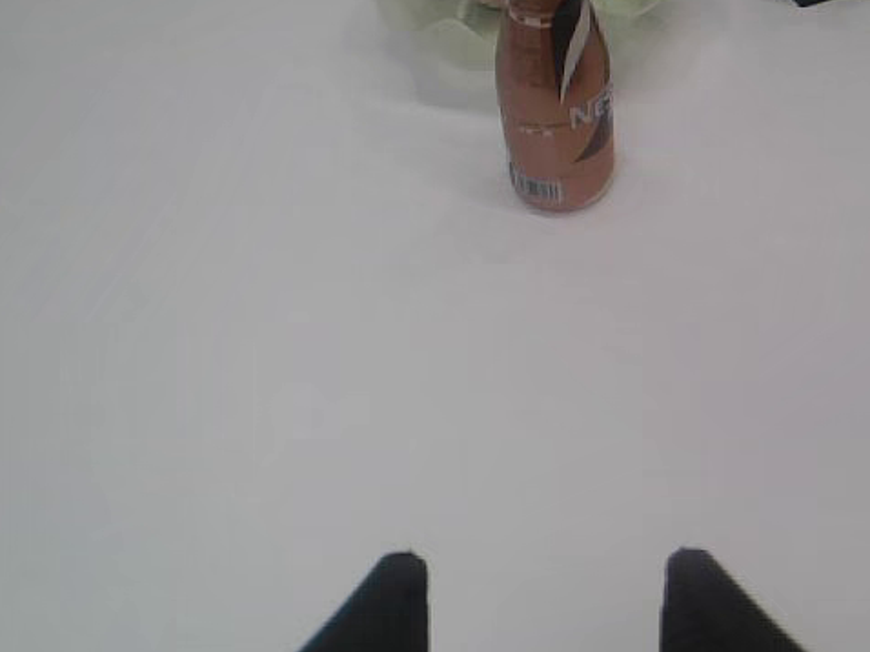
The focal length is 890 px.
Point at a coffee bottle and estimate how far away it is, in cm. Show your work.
Position in the image: (557, 110)
Edge pixels: (498, 95), (611, 88)
Size in pixels = √((611 − 498)² + (95 − 88)²) = 113 px
Real size ≈ 5.5 cm
Distance from the camera = focal length × real size / size in pixels = 890 × 5.5 / 113 = 43.3 cm
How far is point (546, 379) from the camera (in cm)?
42.2
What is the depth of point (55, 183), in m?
0.550
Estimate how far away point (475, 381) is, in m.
0.426
